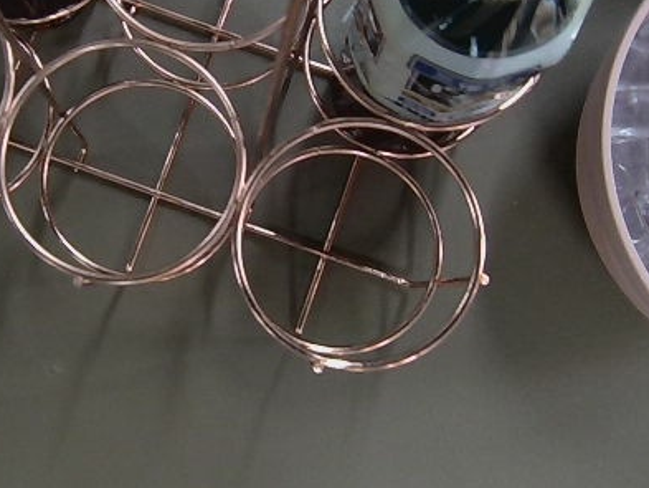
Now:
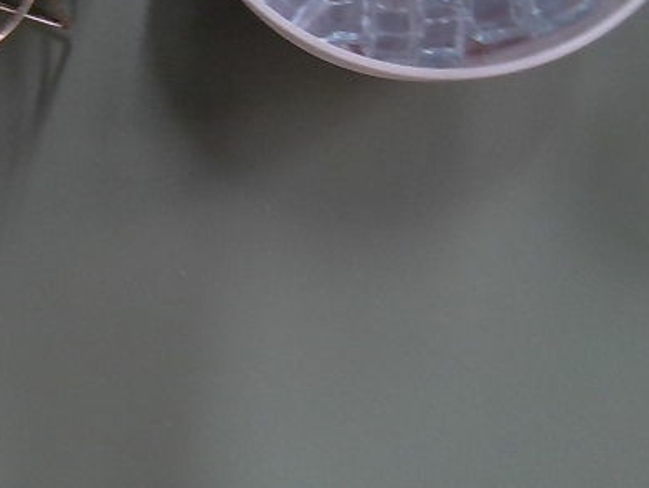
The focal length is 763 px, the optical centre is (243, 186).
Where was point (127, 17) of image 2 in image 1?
[462, 272]
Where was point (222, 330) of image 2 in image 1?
out of view
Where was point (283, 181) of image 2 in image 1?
[614, 441]
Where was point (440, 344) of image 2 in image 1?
out of view
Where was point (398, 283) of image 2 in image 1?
out of view
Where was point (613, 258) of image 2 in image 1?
out of view
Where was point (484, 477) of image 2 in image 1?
out of view
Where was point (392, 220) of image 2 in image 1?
out of view
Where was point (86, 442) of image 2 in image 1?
out of view
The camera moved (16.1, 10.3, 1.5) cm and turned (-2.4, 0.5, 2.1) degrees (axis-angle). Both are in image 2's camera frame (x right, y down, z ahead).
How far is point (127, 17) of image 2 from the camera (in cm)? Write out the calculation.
Same point in image 1: (462, 272)
Lens distortion: small
Without the rotation = (462, 272) rotated by (2.4, -0.5, -2.1) degrees = (456, 232)
Disparity in x = 456 - 127 = 329 px
Pixels from centre = 456 - 243 = 213 px
Depth = (focal length * move right - pixels from centre * move ahead) / disparity = (763 * 16.1 - 213 * 1.5) / 329 = (12284.3 - 319.5) / 329 = 11964.8 / 329 = 36.4 cm
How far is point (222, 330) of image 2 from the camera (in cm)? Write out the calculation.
Same point in image 1: out of view, so can't triangulate
Estimated depth: about 35.3 cm
